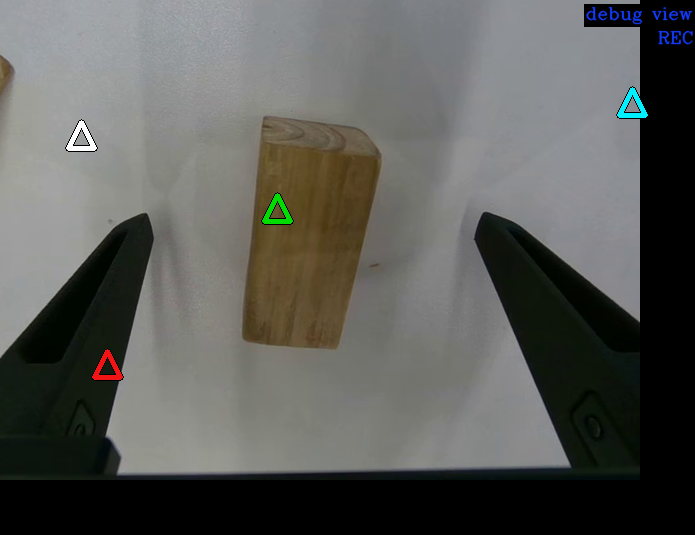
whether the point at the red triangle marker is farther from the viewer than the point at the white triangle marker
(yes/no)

No

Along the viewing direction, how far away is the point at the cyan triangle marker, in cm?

13.2 centimetres, roughly.

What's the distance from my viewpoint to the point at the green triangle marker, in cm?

Its depth is about 10.6 centimetres.

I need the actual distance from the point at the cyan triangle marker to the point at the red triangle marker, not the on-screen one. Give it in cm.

Close to 15.8 centimetres.

